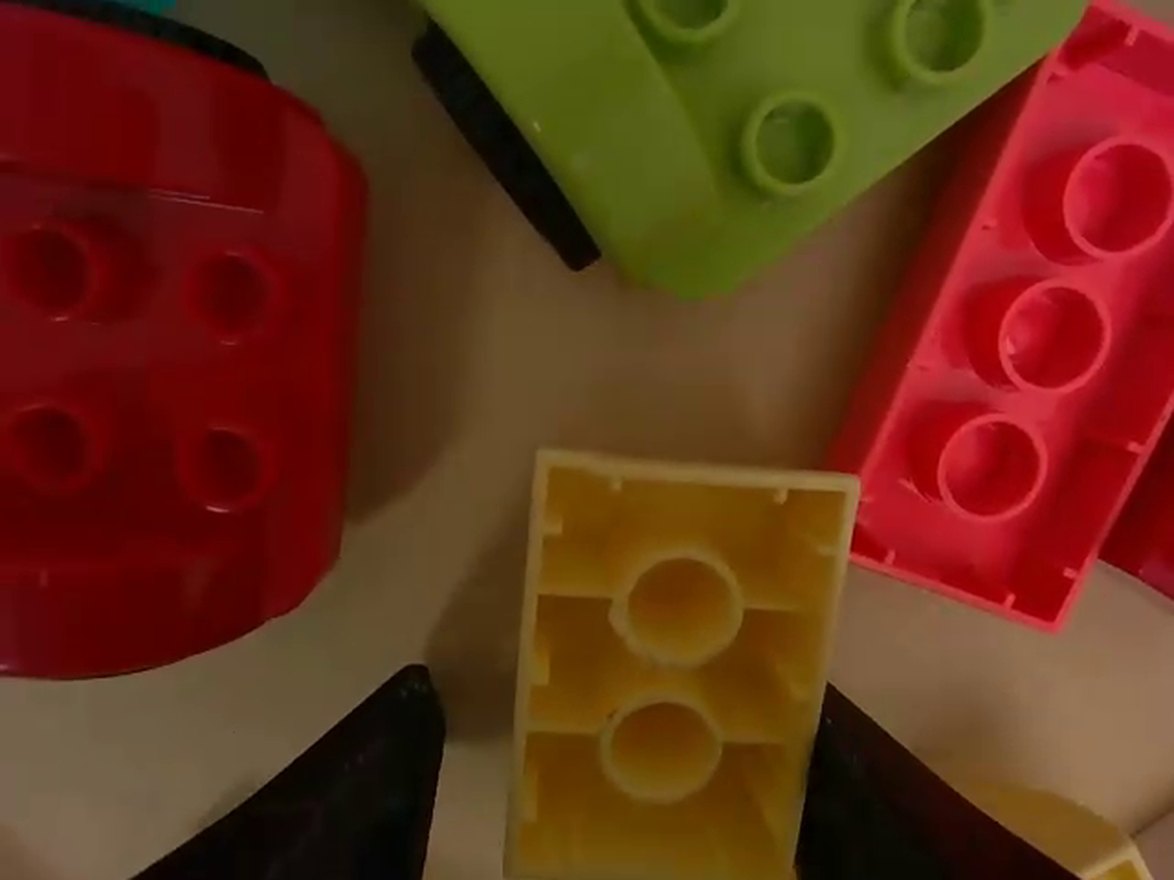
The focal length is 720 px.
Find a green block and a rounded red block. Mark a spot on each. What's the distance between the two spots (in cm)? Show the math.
Green block: pixel (642, 184), depth ≈ 6.2 cm
Rounded red block: pixel (167, 532), depth ≈ 6.7 cm
Offset across the image ≈ 5.4 cm
Depth offset = 6.7 - 6.2 = 0.5 cm
Total distance = √(offset across the image² + depth offset²) = √(5.4² + 0.5²) = 5.4 cm
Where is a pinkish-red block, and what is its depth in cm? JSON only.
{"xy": [1009, 461], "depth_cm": 8.7}
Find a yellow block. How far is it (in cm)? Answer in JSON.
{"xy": [670, 594], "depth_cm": 8.1}
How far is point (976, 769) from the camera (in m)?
0.106
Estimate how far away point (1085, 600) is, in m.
0.101
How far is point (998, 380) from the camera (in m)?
0.084
